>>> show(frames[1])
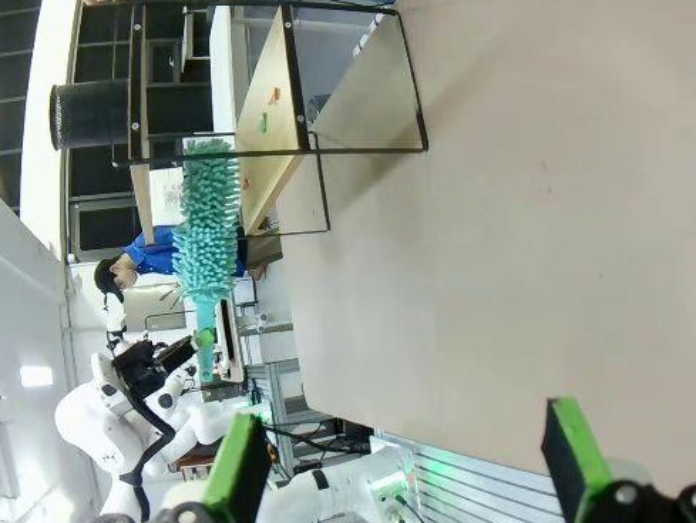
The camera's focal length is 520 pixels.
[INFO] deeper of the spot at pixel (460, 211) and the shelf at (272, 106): the shelf at (272, 106)
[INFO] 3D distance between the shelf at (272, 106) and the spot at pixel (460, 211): 11.1 inches
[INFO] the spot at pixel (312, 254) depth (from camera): 43.0 inches
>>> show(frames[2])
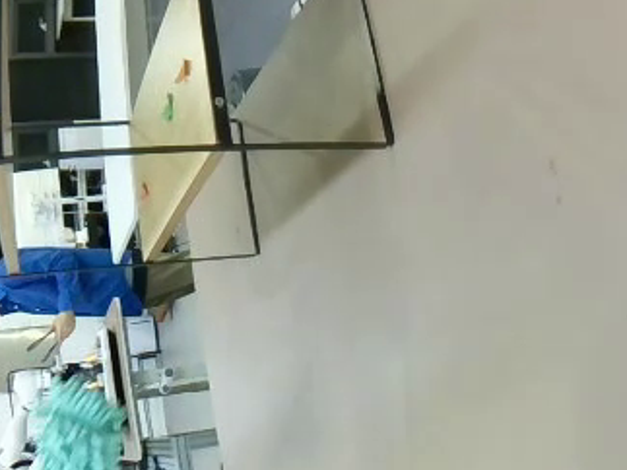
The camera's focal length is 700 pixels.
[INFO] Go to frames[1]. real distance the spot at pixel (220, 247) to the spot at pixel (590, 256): 24.2 inches
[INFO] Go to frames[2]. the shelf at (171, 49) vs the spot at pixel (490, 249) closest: the spot at pixel (490, 249)
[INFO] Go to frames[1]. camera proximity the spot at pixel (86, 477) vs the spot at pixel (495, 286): the spot at pixel (495, 286)
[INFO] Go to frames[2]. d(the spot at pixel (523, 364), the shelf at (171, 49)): 17.9 inches
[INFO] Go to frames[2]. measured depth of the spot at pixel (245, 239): 40.4 inches
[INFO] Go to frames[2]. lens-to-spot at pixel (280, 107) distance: 34.0 inches
